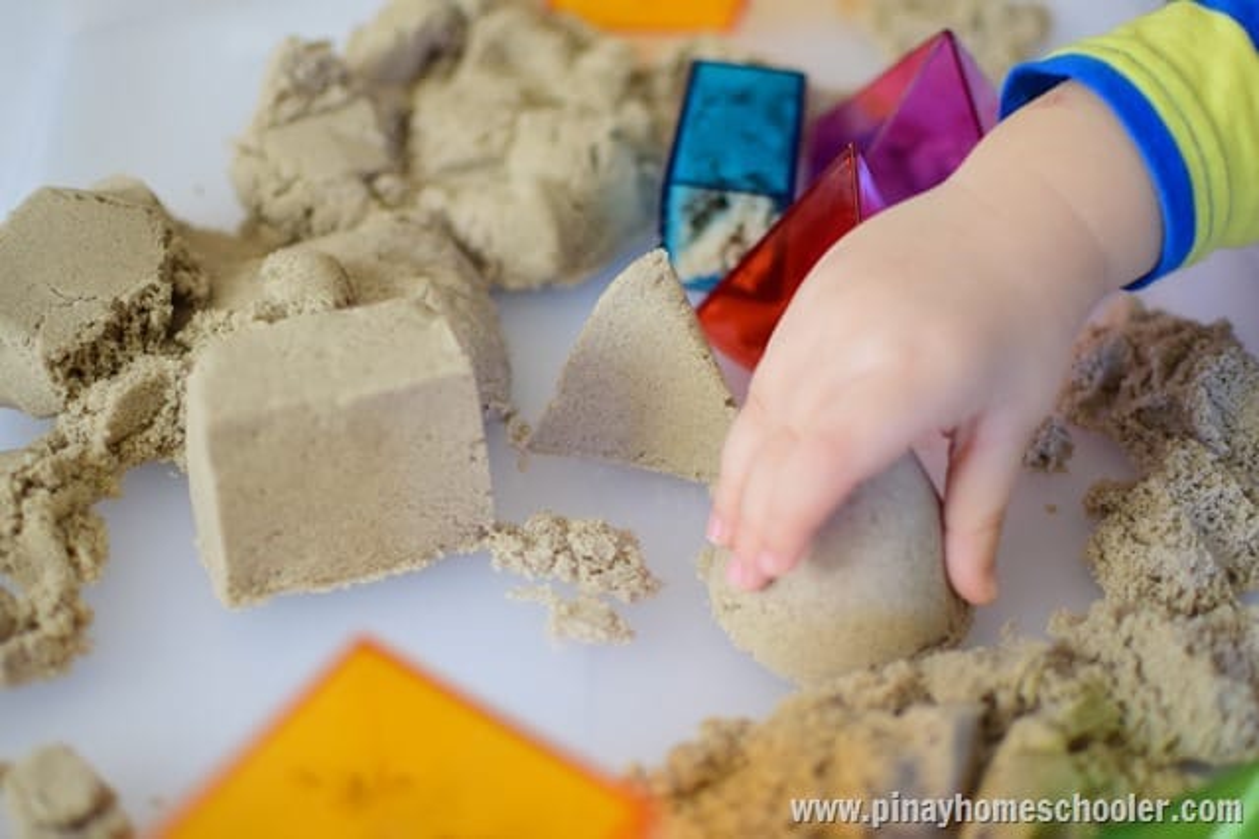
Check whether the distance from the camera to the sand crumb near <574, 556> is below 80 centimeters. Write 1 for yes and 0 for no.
1
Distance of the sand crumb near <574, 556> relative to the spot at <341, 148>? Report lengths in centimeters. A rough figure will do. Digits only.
11
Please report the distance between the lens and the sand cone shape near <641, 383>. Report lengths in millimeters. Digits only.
405
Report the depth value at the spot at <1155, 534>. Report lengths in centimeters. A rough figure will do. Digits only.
39
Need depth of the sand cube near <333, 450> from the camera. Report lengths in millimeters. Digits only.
373
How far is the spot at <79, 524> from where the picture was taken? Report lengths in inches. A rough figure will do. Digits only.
16
